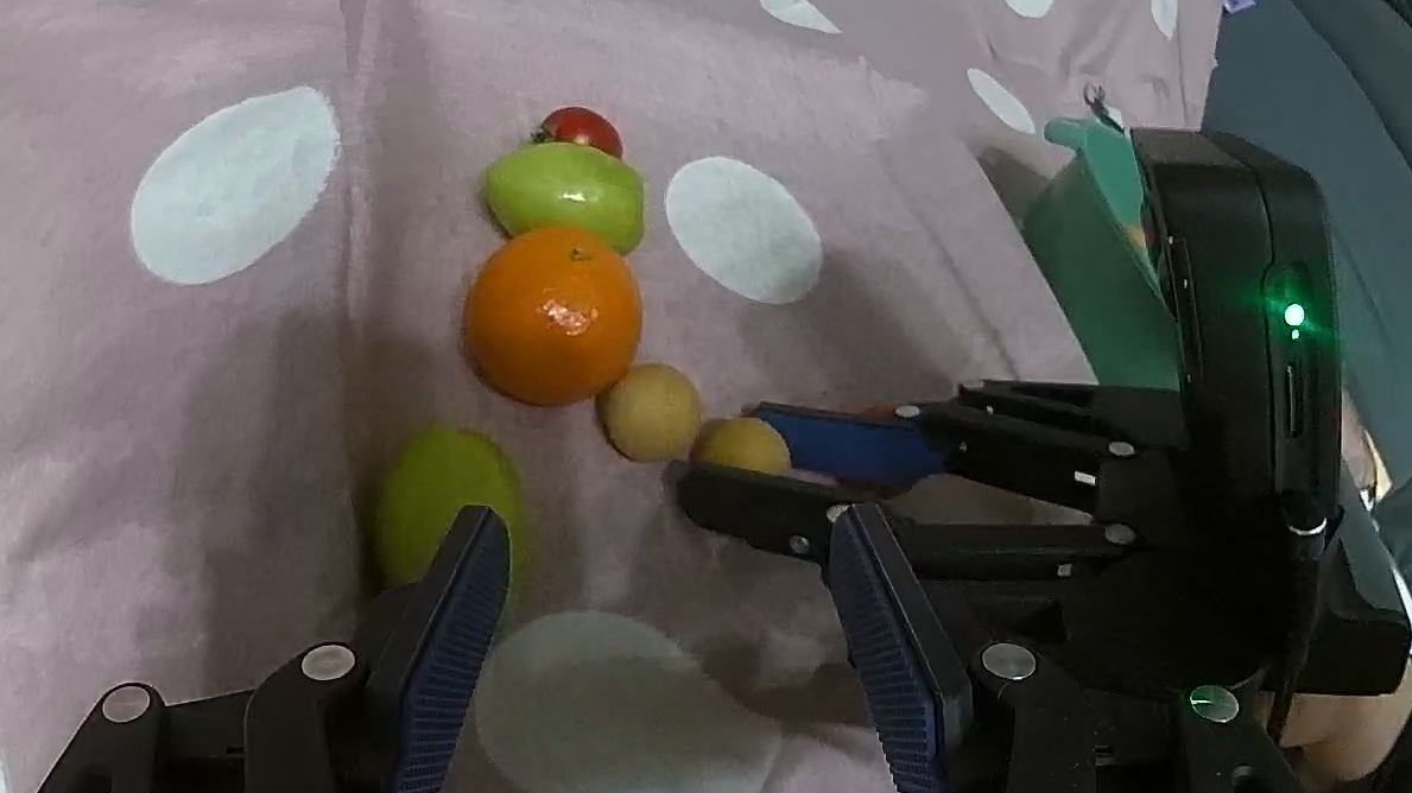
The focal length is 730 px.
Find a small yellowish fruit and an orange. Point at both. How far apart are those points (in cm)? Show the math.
Small yellowish fruit: at (647, 411), depth ≈ 18.9 cm
Orange: at (555, 309), depth ≈ 17.4 cm
Offset across the image ≈ 3.4 cm
Depth offset = 18.9 − 17.4 = 1.5 cm
Total distance = √(offset across the image² + depth offset²) = √(3.4² + 1.5²) = 3.7 cm
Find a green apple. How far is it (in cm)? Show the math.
Location: (549, 181)
Edges: (483, 180), (643, 205)
Apparent size = √((643 − 483)² + (205 − 180)²) = 162 px
Real size ≈ 4.9 cm
Distance from the camera = focal length × real size ÷ apparent size = 730 × 4.9 ÷ 162 = 22.1 cm
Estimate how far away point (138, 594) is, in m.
0.112
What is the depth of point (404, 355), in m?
0.183
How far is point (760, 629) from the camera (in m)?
0.185
